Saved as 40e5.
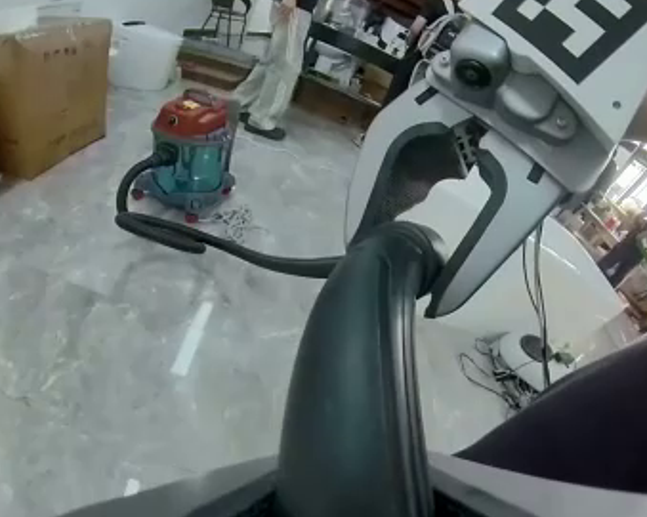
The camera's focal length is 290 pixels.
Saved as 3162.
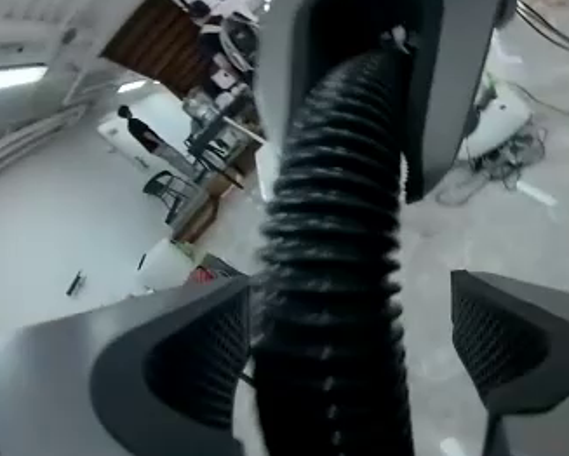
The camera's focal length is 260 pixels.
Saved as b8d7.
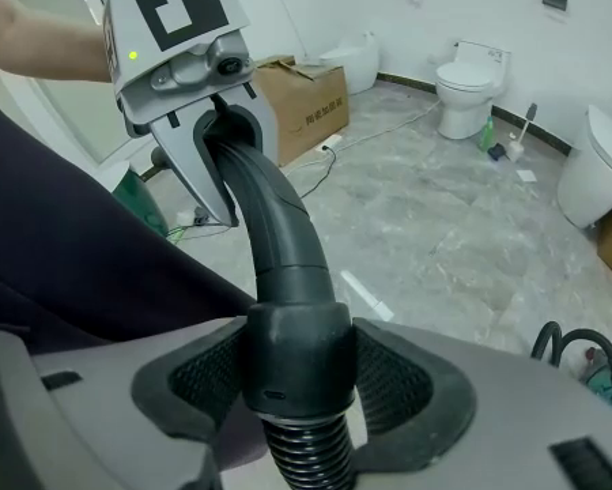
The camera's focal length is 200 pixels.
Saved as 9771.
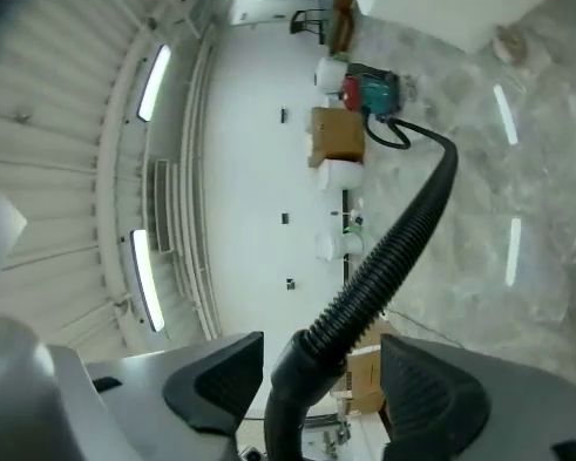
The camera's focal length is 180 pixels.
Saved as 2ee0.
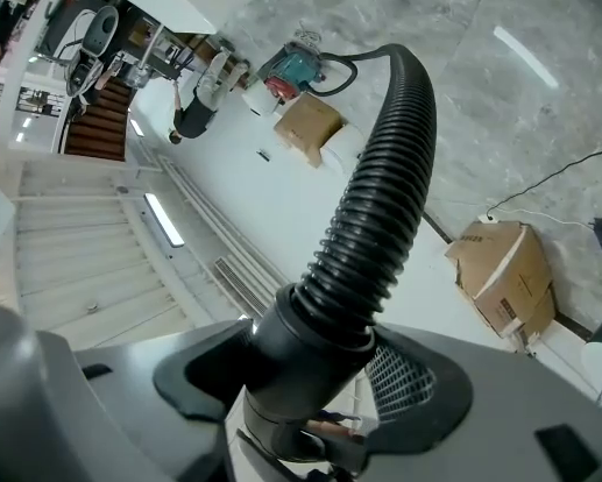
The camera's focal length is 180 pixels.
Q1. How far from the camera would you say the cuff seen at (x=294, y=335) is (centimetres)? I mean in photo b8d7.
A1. From where the picture was taken, the cuff seen at (x=294, y=335) is about 9.0 cm away.

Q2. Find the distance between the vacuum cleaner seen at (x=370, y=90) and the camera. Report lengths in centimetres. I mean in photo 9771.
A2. Looking through the camera, the vacuum cleaner seen at (x=370, y=90) is about 113.5 cm away.

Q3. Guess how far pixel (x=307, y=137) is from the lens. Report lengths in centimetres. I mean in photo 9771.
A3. Along the camera's viewing axis, pixel (x=307, y=137) is 231.1 cm out.

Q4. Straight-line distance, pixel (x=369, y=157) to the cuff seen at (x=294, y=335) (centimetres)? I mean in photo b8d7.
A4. The vector from pixel (x=369, y=157) to the cuff seen at (x=294, y=335) has a length of 136.5 cm.

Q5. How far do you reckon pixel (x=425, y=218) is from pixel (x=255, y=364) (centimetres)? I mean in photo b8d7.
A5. As the crow flies, pixel (x=425, y=218) to pixel (x=255, y=364) is 105.7 cm.

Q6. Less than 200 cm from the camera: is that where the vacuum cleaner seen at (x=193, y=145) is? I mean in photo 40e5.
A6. Yep.

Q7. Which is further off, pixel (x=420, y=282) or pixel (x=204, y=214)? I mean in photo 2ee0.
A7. Measured from the camera, the farther of pixel (x=420, y=282) and pixel (x=204, y=214) is pixel (x=204, y=214).

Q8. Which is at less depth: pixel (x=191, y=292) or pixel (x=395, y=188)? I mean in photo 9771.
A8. Looking at pixel (x=191, y=292) and pixel (x=395, y=188), the camera sits closer to pixel (x=395, y=188).

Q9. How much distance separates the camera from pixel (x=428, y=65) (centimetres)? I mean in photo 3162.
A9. Looking through the camera, pixel (x=428, y=65) is about 7.6 cm away.

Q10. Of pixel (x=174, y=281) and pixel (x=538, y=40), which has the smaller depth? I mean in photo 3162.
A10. Between pixel (x=174, y=281) and pixel (x=538, y=40), the one that comes first in depth is pixel (x=538, y=40).

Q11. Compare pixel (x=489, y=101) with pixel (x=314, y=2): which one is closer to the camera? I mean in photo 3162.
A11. Pixel (x=489, y=101) and pixel (x=314, y=2) differ in depth, and the closer of them is pixel (x=314, y=2).

